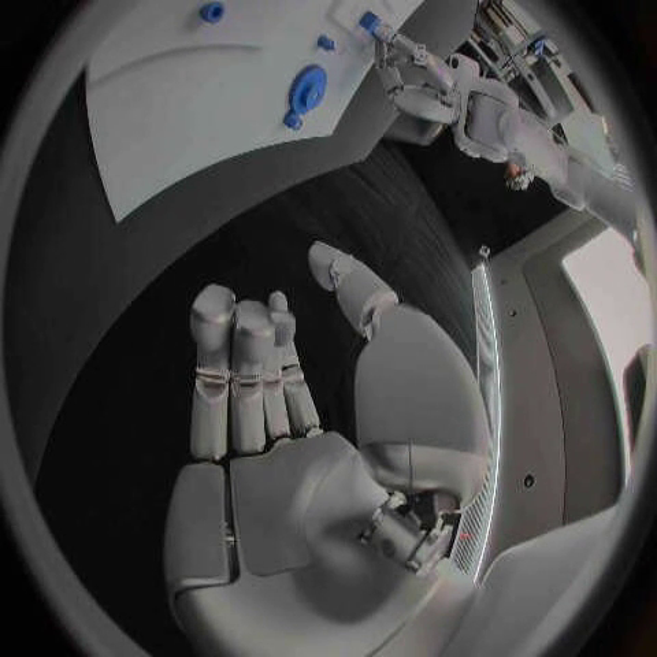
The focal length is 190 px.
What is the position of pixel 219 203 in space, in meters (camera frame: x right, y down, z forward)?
(-0.158, -0.152, 0.232)

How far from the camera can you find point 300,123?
19.3cm

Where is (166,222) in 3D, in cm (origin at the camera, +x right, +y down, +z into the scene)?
(-19.0, -10.2, 16.2)

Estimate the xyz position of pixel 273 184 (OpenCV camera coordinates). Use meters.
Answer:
(-0.100, -0.231, 0.322)

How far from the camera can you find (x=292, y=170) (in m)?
0.34

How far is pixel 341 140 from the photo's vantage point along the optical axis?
1.275 ft

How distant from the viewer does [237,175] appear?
0.22 m

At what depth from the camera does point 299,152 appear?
0.30 metres

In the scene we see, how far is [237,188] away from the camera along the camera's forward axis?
0.796 feet

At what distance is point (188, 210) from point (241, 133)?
103mm

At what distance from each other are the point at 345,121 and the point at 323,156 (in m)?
0.10

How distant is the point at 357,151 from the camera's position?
0.54 meters

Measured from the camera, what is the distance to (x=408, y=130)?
3.125 ft

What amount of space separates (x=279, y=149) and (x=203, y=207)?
0.489 feet

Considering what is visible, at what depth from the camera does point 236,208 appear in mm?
280
